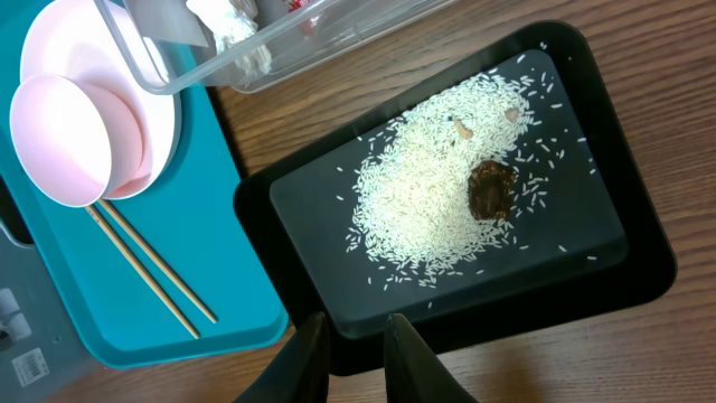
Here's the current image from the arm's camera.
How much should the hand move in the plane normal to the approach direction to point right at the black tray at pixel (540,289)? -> 14.2cm right / 10.7cm down
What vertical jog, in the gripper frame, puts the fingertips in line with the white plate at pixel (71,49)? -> 5.9cm up
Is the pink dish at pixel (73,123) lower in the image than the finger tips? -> no
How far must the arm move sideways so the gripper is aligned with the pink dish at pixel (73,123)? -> 29.0cm left
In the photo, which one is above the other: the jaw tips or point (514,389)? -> the jaw tips
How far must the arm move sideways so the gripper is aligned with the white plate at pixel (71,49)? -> 28.0cm left
